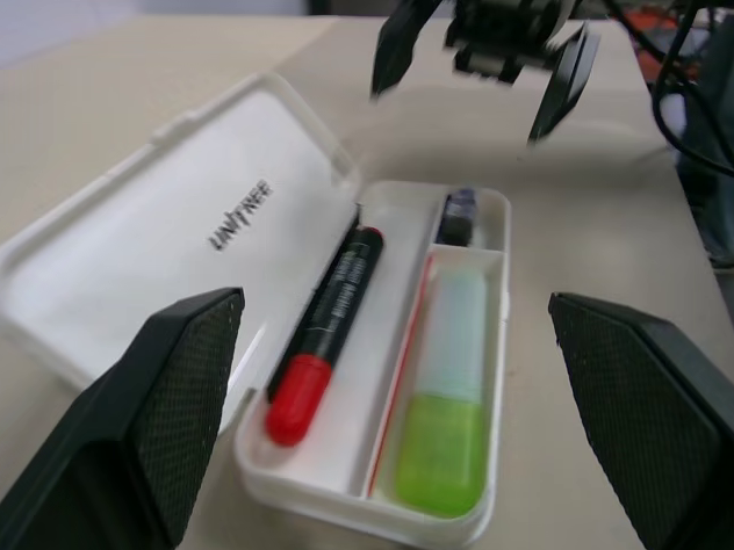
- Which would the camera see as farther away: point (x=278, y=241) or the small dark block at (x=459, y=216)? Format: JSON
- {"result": "small dark block at (x=459, y=216)"}
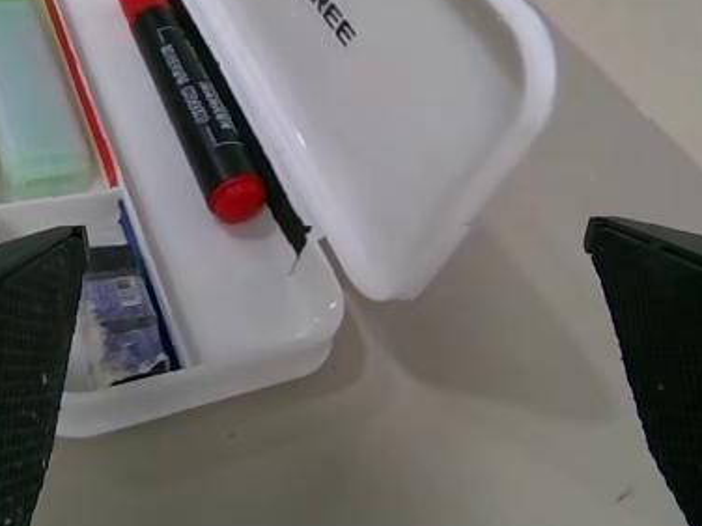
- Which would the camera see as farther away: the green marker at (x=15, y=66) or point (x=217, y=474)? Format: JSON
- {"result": "green marker at (x=15, y=66)"}
